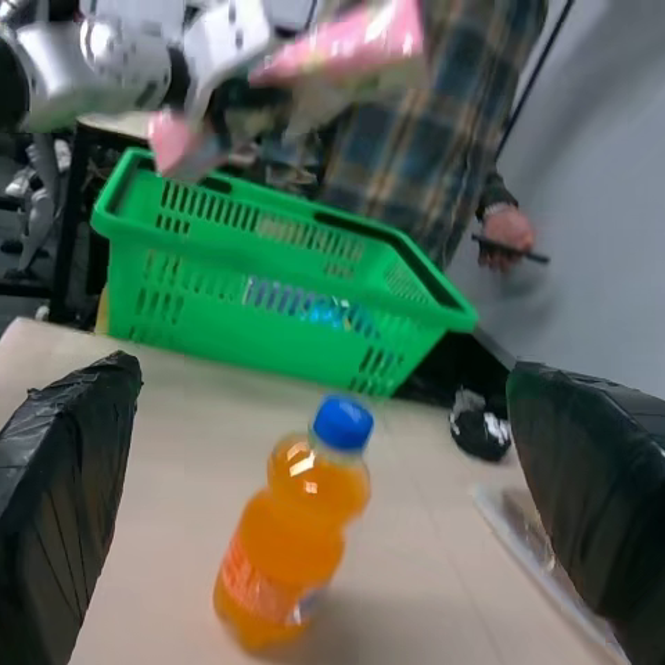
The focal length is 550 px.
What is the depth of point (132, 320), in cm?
56.7
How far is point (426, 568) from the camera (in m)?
0.405
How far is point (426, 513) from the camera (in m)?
0.462
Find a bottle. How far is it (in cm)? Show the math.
Location: (283, 554)
Opposite edges: (250, 500), (344, 546)
Span in the image = sqrt((344 - 250)^2 + (546 - 500)^2) = 105 px
Actual span ≈ 5.7 cm
Depth = focal length * actual span / span in the image = 550 * 5.7 / 105 = 29.9 cm
